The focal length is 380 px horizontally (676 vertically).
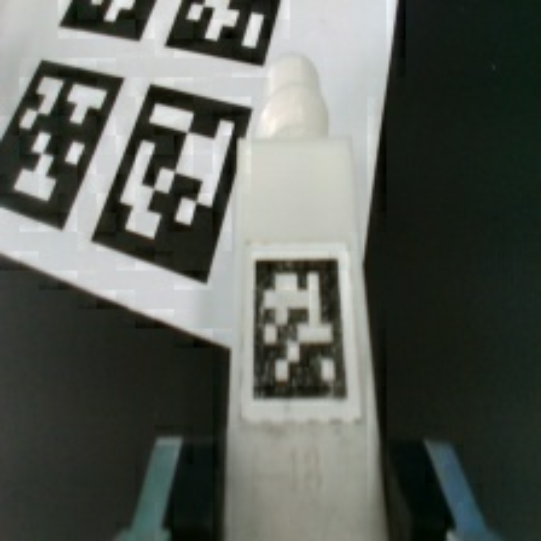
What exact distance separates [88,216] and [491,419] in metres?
0.143

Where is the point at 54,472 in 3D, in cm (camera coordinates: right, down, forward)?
(-6.7, 3.5, 11.7)

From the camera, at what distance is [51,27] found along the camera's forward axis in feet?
0.631

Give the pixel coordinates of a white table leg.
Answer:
[300,266]

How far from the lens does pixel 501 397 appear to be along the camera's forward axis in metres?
0.107

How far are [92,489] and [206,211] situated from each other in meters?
0.063

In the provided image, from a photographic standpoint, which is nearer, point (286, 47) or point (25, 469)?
point (25, 469)

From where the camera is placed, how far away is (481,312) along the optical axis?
11.6 centimetres

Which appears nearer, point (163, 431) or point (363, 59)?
point (163, 431)

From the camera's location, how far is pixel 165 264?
136 mm

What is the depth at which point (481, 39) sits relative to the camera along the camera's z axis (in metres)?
0.151

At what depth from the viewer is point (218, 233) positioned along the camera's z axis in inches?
5.42

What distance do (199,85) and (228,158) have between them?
2.9 cm

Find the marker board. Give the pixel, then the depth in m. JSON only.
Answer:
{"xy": [121, 134], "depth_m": 0.161}

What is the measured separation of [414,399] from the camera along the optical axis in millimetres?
110

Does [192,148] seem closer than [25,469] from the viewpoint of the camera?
No

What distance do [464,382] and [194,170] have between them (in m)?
0.102

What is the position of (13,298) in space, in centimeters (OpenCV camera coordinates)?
(-9.6, 0.7, 14.0)

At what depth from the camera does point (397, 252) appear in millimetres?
126
